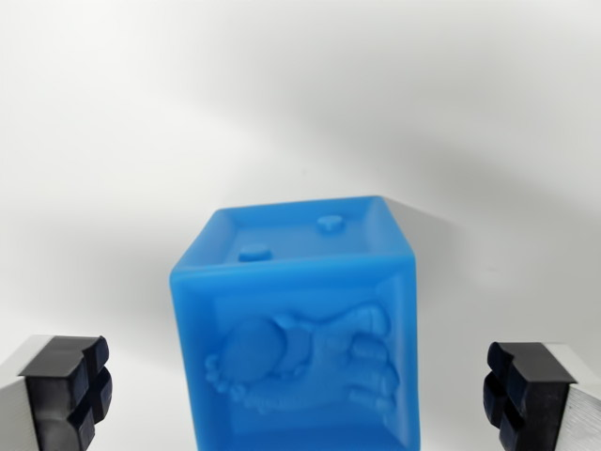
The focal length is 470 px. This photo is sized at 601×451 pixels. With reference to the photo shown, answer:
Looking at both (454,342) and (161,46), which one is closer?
(161,46)

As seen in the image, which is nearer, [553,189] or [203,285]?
[203,285]

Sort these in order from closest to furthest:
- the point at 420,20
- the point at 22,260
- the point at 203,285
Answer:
the point at 203,285 < the point at 420,20 < the point at 22,260

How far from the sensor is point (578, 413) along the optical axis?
0.087 metres

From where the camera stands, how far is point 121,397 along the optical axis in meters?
0.171

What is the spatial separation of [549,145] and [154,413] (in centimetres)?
16.0

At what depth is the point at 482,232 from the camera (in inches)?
5.98

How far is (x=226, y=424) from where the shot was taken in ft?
0.363

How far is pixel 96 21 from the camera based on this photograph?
0.135 meters

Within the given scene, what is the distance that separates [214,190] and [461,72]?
3.20 inches

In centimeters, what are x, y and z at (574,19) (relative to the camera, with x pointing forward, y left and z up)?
(13.3, -7.4, 5.8)

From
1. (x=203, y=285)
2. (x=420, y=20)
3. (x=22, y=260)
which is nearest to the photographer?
(x=203, y=285)

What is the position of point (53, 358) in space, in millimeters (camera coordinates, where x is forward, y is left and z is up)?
(94, 50, -26)

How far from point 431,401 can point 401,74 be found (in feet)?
0.368

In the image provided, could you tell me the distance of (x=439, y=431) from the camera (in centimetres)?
17.3

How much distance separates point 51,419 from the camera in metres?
0.089

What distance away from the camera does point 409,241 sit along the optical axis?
0.153 m

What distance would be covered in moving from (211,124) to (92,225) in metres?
0.051

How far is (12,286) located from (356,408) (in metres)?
0.121

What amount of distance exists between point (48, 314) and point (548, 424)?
0.496 feet

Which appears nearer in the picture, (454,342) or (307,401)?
(307,401)

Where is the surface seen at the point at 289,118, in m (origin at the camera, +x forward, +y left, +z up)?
(0.142, 0.005, 0.032)

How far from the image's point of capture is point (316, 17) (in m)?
0.134
